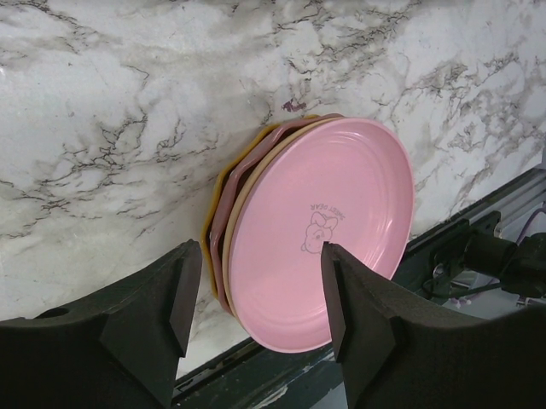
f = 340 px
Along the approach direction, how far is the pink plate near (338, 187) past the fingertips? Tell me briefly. Approx. 11.4 centimeters.
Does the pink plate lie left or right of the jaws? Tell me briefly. Right for the pink plate.
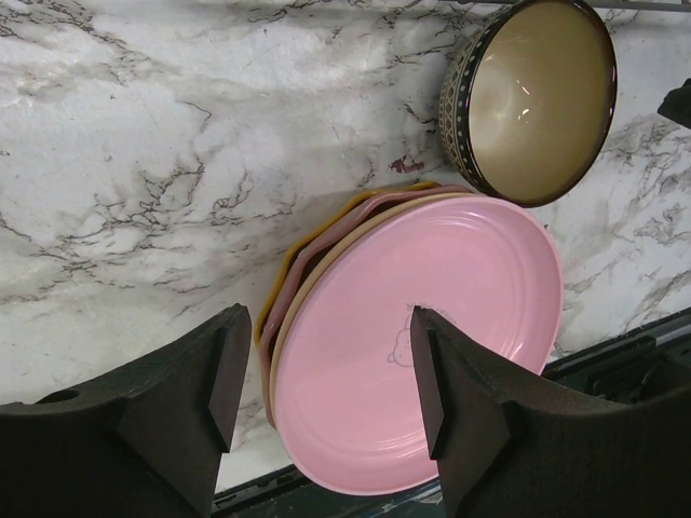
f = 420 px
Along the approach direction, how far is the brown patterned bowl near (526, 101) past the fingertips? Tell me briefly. Approx. 18.2 centimeters.
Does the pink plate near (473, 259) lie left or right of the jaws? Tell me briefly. Right for the pink plate.
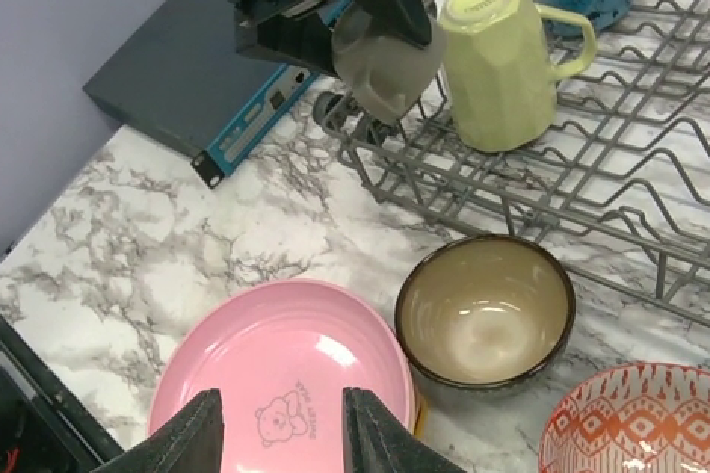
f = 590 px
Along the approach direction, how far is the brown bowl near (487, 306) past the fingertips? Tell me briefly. Approx. 20.4 centimeters.
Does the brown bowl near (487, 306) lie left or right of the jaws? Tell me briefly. Right for the brown bowl near (487, 306).
